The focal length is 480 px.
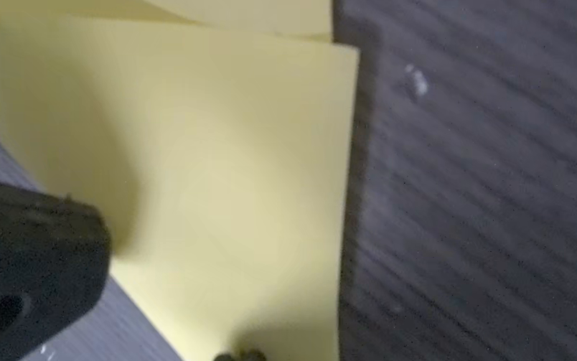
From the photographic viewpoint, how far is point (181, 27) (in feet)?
0.247

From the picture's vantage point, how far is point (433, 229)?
7.7 centimetres

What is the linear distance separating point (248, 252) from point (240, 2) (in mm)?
42

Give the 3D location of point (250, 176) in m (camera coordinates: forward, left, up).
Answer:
(0.084, 0.007, 0.001)

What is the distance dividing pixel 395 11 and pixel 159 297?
7.2 cm

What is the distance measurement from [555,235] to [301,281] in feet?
0.131

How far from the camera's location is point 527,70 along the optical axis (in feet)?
0.210

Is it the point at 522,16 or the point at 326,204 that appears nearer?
the point at 522,16

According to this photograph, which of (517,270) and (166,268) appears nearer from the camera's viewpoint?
(517,270)

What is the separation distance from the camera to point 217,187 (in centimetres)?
8.7

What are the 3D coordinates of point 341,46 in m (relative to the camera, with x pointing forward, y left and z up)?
(0.070, -0.008, 0.019)

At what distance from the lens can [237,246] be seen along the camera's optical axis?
3.57 inches

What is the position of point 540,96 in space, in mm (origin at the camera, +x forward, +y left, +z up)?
(65, -33, 11)

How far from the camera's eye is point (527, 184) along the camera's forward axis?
0.070 m

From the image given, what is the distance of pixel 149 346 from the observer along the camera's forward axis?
0.112 m

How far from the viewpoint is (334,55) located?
71 mm

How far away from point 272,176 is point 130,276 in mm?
43

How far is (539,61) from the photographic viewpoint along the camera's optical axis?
6.3cm

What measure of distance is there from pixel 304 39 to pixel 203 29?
17mm

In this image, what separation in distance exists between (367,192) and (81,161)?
5.9 cm
